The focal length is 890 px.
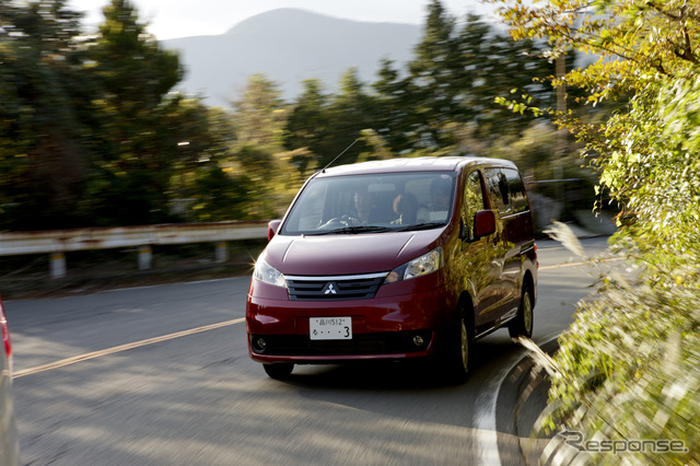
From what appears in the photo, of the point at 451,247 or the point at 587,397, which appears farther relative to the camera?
the point at 451,247

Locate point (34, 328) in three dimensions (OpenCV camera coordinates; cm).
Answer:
(-389, 118, 1095)

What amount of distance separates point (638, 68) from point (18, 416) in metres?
5.80

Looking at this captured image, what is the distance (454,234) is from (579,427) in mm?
3471

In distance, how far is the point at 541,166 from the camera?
3103cm

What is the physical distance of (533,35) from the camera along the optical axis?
26.6 feet

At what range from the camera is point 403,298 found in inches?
275

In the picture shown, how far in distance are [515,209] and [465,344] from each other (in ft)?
9.47

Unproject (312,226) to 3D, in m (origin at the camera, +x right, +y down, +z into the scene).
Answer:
(-0.35, -0.06, 8.19)

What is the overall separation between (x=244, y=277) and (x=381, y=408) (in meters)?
10.8

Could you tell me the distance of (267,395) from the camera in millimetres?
7137

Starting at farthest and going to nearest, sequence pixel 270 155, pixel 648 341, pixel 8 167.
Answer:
pixel 270 155 > pixel 8 167 > pixel 648 341

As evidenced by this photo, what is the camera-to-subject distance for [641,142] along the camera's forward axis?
27.0 ft

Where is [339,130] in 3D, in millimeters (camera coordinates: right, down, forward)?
(-620, -6100, 53000)

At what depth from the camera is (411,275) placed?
23.2 feet

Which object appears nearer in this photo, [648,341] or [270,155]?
[648,341]

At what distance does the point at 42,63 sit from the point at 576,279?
11571 mm

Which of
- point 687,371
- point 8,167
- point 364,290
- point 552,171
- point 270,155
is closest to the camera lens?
point 687,371

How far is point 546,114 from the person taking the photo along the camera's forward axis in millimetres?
9297

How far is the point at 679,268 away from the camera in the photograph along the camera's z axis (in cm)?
571

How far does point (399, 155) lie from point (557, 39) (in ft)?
95.4

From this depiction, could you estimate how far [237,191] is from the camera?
23.0 m

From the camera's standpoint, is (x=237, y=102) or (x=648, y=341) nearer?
(x=648, y=341)
